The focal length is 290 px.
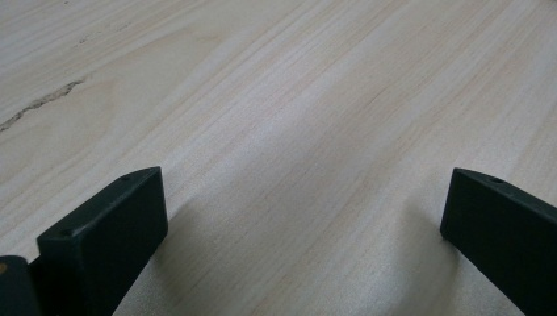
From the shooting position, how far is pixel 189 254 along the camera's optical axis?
0.310ft

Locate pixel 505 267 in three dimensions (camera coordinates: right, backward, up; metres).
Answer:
(0.055, -0.069, -0.027)

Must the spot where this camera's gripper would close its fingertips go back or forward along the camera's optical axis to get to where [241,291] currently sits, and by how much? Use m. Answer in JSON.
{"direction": "back", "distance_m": 0.024}

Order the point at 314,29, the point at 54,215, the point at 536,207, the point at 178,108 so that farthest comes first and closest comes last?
1. the point at 314,29
2. the point at 178,108
3. the point at 54,215
4. the point at 536,207

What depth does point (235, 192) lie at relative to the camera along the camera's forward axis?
10.4 centimetres

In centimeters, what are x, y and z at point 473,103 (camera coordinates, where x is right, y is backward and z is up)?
(8.5, -12.3, 2.4)

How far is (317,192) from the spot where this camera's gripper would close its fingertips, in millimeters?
12

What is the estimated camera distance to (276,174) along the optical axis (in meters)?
0.107

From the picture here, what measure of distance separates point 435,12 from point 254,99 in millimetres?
109

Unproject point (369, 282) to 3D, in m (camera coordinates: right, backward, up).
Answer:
(0.029, -0.091, -0.040)

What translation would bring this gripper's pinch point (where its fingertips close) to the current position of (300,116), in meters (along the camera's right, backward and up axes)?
(-0.001, -0.005, 0.025)

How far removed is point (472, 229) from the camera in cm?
7.8

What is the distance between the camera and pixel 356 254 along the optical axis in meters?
0.095

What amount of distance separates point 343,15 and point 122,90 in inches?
4.46

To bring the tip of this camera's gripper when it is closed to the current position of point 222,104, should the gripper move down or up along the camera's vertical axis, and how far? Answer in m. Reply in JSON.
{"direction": "up", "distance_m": 0.030}

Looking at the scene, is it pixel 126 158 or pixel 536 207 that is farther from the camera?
pixel 126 158

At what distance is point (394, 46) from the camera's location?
13.7cm

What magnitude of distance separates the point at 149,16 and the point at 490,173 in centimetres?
17.1

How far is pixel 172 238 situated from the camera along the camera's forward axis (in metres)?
0.097

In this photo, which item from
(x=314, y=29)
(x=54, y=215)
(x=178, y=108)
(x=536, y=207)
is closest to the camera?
(x=536, y=207)

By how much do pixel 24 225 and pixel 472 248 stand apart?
0.143m

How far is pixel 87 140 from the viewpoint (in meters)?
0.113

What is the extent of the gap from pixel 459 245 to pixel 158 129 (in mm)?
113

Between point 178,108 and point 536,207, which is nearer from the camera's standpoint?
point 536,207

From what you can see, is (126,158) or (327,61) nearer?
(126,158)

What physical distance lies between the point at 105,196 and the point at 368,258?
3.11 inches

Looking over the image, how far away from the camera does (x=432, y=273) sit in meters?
0.092
